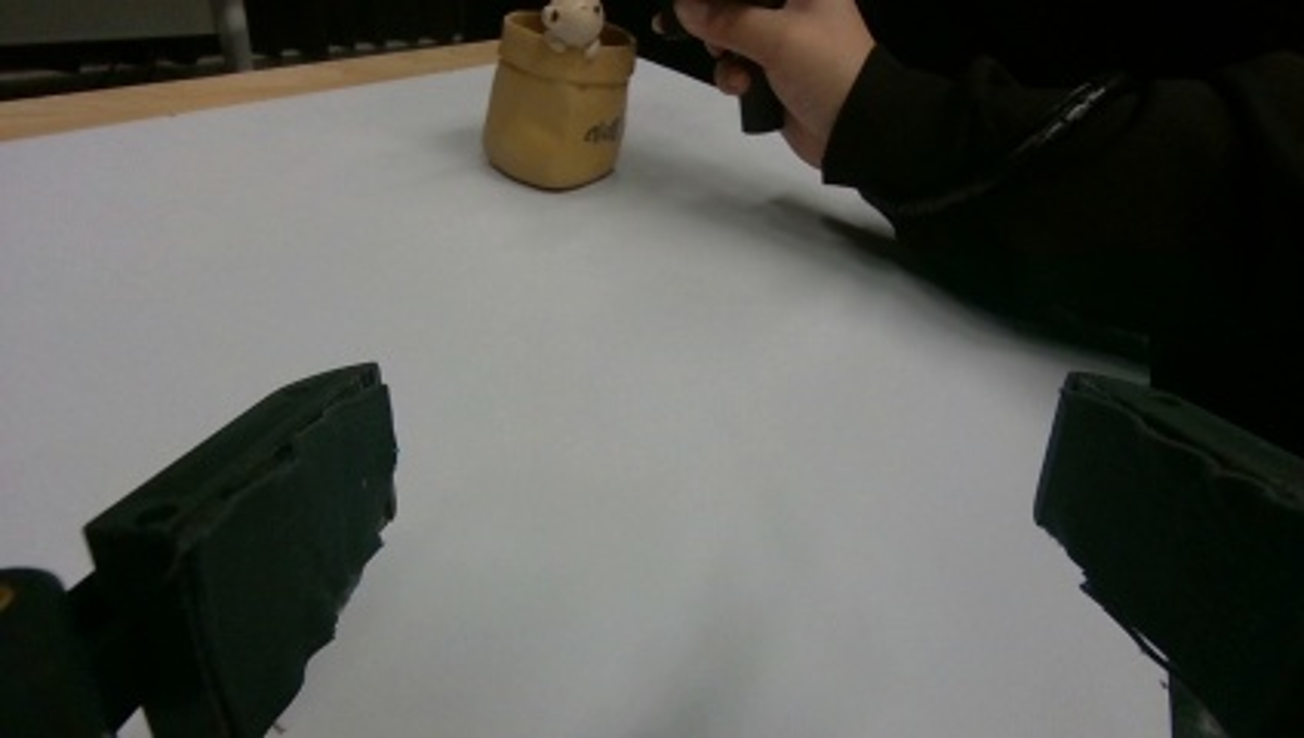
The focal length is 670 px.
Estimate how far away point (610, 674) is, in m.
0.17
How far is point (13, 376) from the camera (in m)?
0.20
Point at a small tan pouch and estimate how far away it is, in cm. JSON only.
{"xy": [555, 121], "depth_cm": 35.5}
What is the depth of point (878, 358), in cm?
31.2
